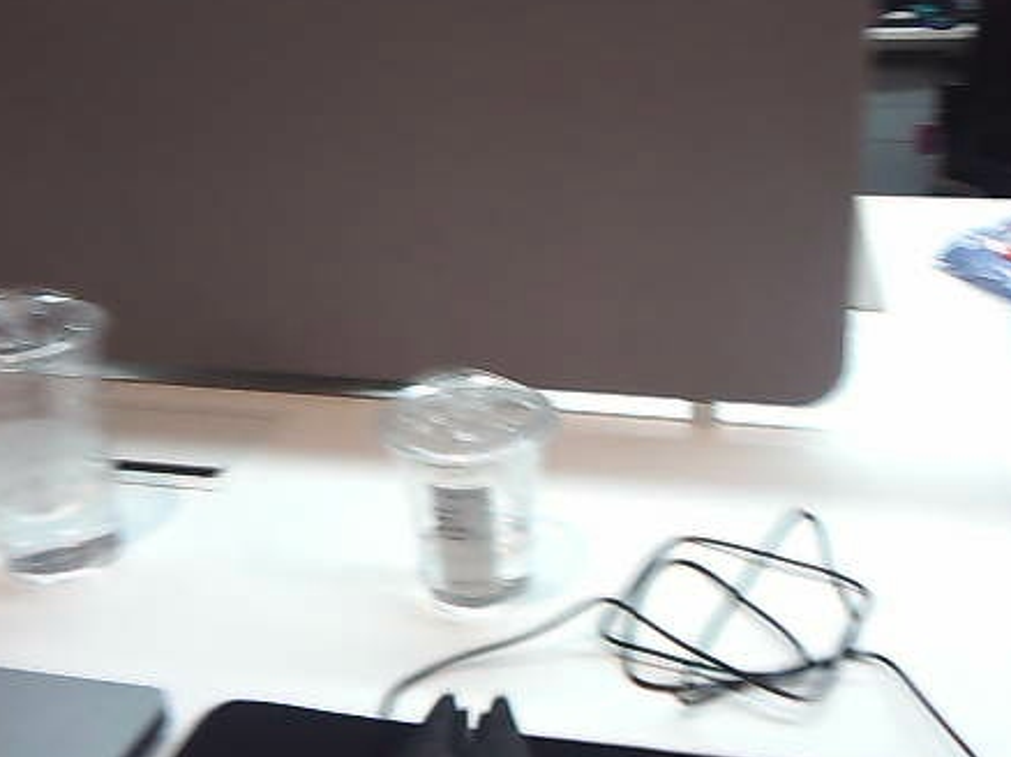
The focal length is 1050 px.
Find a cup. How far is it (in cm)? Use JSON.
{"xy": [12, 358], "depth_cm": 54.5}
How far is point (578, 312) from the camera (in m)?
0.75
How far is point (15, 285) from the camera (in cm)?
84.4
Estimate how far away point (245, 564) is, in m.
0.62
